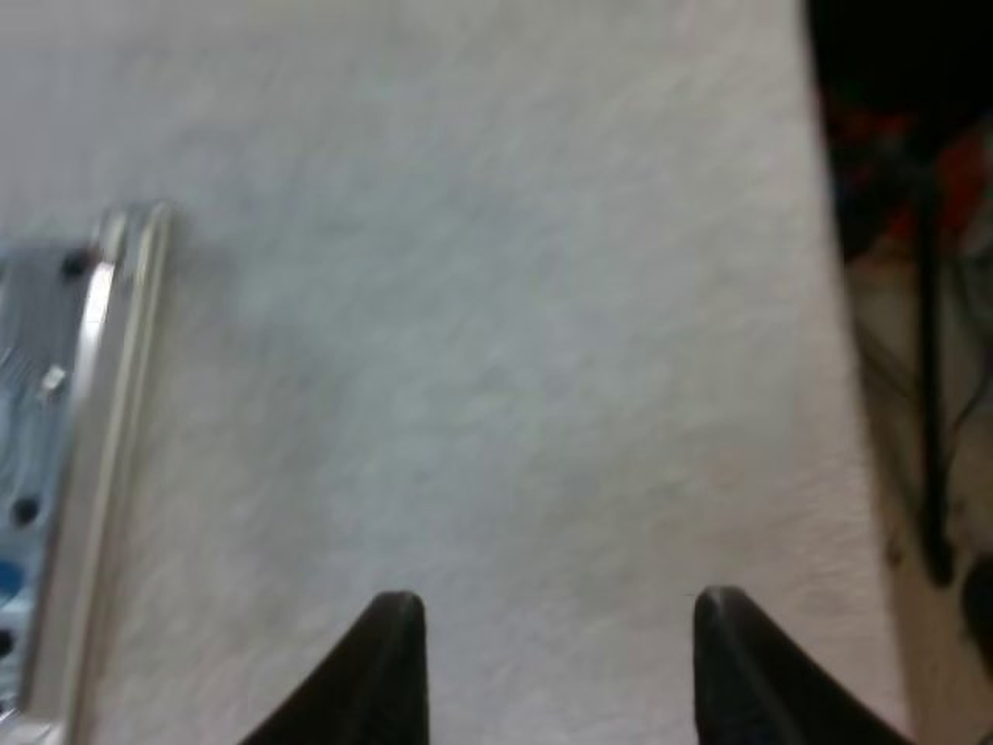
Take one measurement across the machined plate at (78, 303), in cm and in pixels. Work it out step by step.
Physical span ~ 17.9 cm
Edges: (85, 241), (85, 689)
Apparent span = 689 - 241 = 448 px
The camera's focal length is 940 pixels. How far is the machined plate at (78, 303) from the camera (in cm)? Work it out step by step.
Depth = focal length * physical span / apparent span = 940 * 17.9 / 448 = 37.6 cm
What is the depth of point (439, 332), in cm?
43.6
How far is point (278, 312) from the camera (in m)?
0.437
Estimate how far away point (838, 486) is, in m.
0.419
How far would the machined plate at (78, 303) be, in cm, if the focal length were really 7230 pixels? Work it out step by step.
Depth = focal length * physical span / apparent span = 7230 * 17.9 / 448 = 288.9 cm
